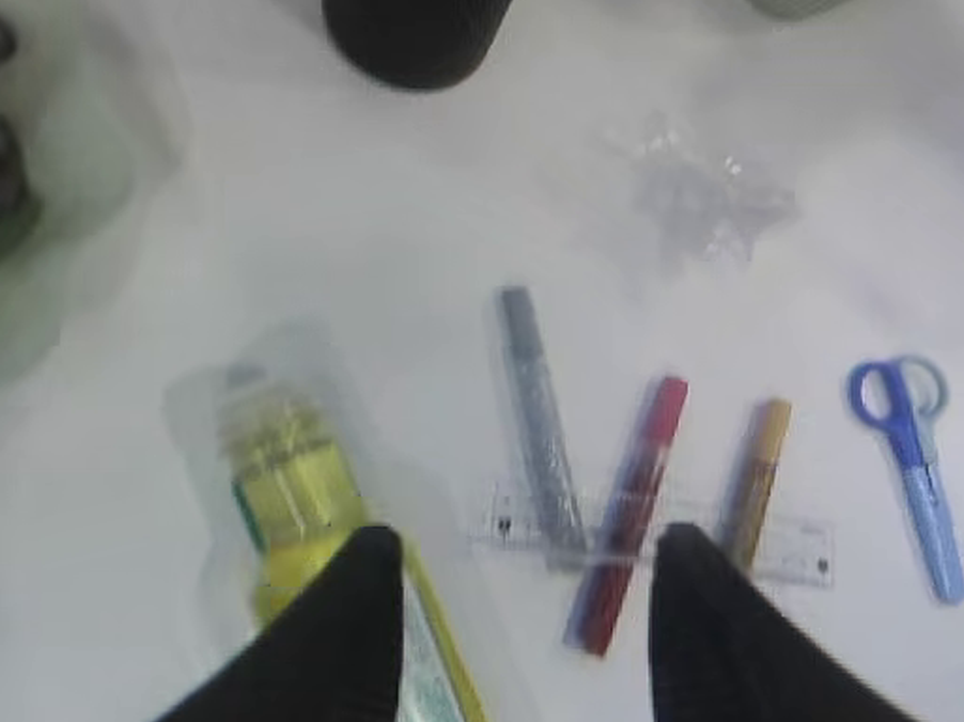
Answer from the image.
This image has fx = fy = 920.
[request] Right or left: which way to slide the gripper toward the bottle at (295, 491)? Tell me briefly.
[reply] For alignment with the bottle at (295, 491), the direction of travel is left.
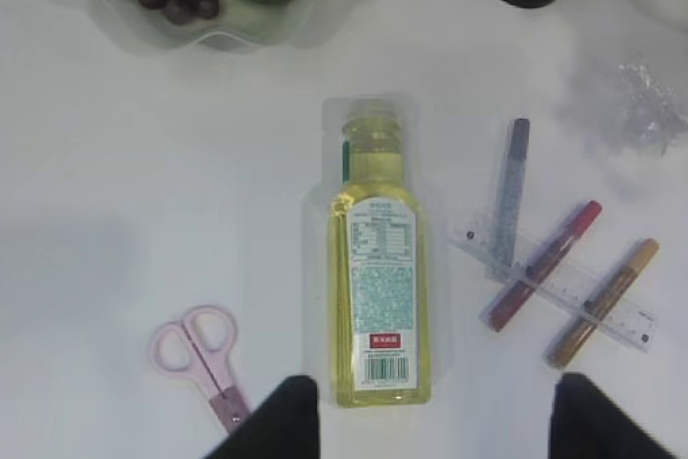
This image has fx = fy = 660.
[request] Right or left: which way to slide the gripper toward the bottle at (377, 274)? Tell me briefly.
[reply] For alignment with the bottle at (377, 274), the direction of travel is left.
